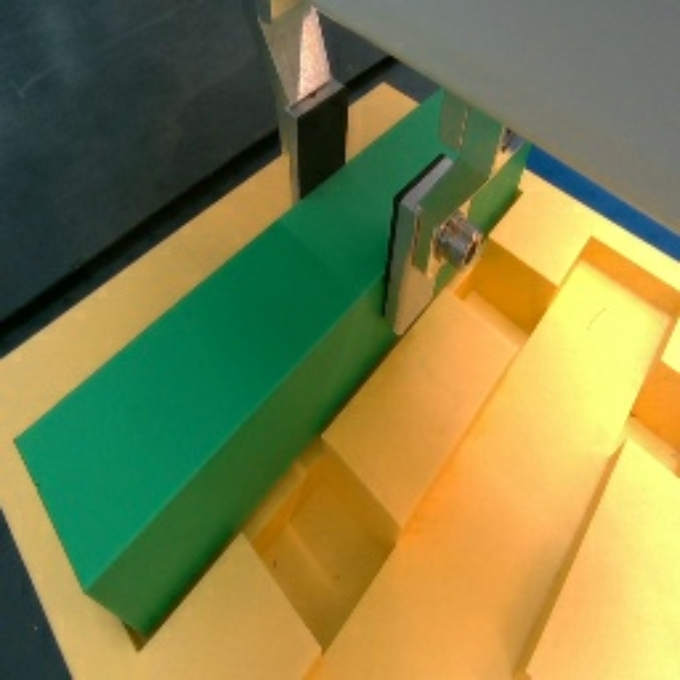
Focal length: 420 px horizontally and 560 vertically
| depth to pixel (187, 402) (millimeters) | 102 |
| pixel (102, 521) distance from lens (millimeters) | 88 |
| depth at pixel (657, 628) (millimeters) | 109 |
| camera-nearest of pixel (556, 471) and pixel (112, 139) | pixel (556, 471) |
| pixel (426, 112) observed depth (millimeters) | 169 |
